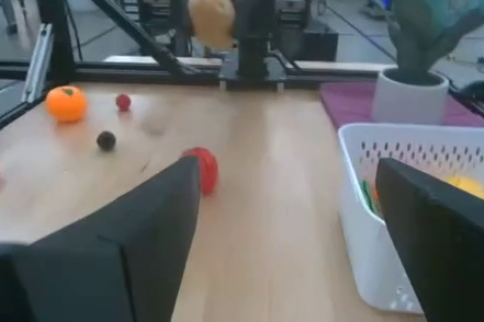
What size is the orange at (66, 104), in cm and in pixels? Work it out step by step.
Actual span ≈ 5.3 cm
Edge pixels: (66, 85), (66, 122)
Span in the image = 122 - 85 = 37 px
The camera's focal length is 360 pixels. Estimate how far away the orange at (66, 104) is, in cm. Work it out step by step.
Distance = focal length * actual span / span in the image = 360 * 5.3 / 37 = 51.6 cm
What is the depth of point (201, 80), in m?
0.69
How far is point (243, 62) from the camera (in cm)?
66.7
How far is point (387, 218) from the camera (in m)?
0.10
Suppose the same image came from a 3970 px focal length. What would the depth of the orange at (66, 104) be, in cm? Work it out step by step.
Distance = focal length * actual span / span in the image = 3970 * 5.3 / 37 = 568.7 cm
